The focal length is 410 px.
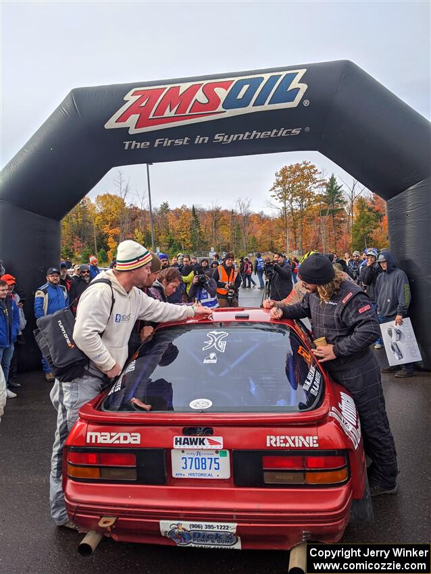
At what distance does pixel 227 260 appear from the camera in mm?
10242

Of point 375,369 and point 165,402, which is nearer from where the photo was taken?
point 165,402

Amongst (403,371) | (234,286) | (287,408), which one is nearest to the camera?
(287,408)

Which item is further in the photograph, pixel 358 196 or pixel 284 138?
pixel 358 196

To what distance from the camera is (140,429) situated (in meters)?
2.19

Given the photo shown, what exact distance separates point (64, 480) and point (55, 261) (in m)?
5.69

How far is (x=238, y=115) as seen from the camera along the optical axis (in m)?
6.20

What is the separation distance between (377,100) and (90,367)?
5.50 meters

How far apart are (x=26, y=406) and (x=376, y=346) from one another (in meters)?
6.49

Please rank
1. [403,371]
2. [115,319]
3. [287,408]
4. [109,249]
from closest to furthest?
1. [287,408]
2. [115,319]
3. [403,371]
4. [109,249]

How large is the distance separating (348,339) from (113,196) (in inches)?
2105

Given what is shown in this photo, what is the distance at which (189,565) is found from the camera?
8.12 ft

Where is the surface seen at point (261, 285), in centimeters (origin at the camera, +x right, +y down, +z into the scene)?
(273, -6, 2480)

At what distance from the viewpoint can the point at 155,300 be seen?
126 inches

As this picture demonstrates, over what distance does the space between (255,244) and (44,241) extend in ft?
183

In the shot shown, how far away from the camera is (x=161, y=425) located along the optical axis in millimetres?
2176

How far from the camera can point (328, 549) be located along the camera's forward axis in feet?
7.59

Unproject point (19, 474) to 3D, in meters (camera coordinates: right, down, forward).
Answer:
(-1.75, 1.67, 3.71)

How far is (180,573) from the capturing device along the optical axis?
240cm

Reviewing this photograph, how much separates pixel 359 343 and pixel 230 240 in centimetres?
6120

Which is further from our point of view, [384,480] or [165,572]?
[384,480]

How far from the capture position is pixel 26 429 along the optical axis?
4.73 metres

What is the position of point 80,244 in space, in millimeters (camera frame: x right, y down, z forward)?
(-17490, -5479, 53844)
